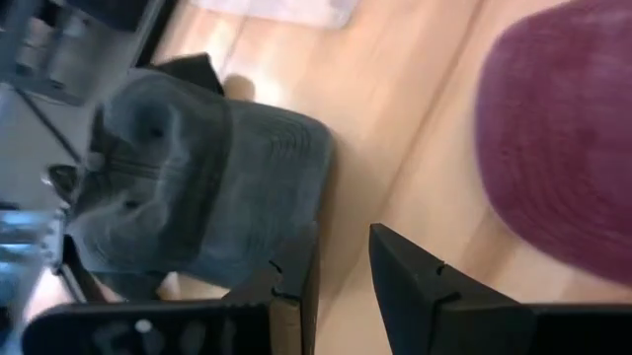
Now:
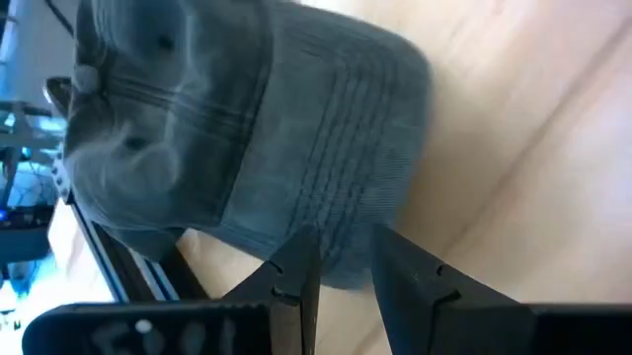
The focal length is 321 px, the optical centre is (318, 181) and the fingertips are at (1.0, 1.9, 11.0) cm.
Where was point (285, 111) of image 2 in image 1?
[240, 172]
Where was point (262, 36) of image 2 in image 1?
[224, 125]
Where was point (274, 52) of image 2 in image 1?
[233, 134]
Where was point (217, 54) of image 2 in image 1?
[194, 137]
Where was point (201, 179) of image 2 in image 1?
[183, 223]
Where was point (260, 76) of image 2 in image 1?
[223, 150]
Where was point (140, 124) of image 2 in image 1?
[133, 192]
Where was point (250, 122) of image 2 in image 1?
[216, 181]
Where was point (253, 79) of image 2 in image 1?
[218, 152]
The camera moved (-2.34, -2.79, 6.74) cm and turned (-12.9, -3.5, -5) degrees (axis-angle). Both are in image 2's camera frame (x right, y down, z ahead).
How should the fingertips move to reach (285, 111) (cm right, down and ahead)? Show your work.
In image 1: (240, 172)
Lens distortion: small, but there's too little parallax to triangulate reliably
Depth by eye ≈ 13.2 cm
Right of the camera = (x − centre x) × depth / focal length = (285 − 318) × 13.2 / 321 = -1.4 cm
Down from the camera = (y − centre y) × depth / focal length = (111 − 181) × 13.2 / 321 = -2.9 cm
Offset = (right, down, depth) − fingertips = (-1.4, -2.9, 13.2) − (1.0, 1.9, 11.0) = (-2.4, -4.8, 2.2) cm
Is that point where the fingertips would close? no
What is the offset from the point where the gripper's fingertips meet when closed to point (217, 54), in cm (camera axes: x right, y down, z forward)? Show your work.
In image 1: (194, 137)
Lens distortion: small
With the camera's turn undone = (194, 137) rotated by (12.9, 3.5, 5) degrees = (217, 51)
Shift in y = 51 − 54 = -3 px, too small to triangulate
Depth by eye ≈ 12.6 cm
Right of the camera = (x − centre x) × depth / focal length = (217 − 318) × 12.6 / 321 = -4.0 cm
Down from the camera = (y − centre y) × depth / focal length = (54 − 181) × 12.6 / 321 = -5.0 cm
Offset = (right, down, depth) − fingertips = (-4.0, -5.0, 12.6) − (1.0, 1.9, 11.0) = (-5.0, -6.9, 1.6) cm
Is that point where the fingertips would close? no
